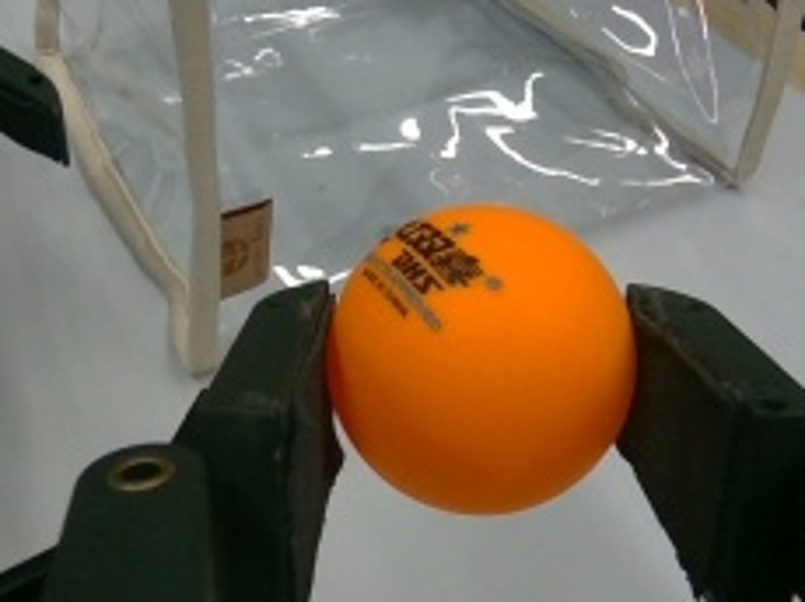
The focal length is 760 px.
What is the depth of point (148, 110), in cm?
33.0
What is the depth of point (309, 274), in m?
0.276
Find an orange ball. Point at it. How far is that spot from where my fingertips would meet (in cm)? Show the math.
Where the fingertips would meet: at (475, 344), depth ≈ 11.2 cm
Orange ball: at (481, 330), depth ≈ 7.0 cm
Ahead = object depth - fingertip depth = 7.0 - 11.2 = -4.2 cm
Right of the fingertips ≈ -0.3 cm
Down from the fingertips ≈ -0.4 cm
Total distance = √(ahead² + right² + down²) = √((-4.2)² + (-0.3)² + (-0.4)²) = 4.2 cm
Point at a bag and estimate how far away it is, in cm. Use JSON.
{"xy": [351, 57], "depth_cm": 37.6}
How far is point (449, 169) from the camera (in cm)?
32.4
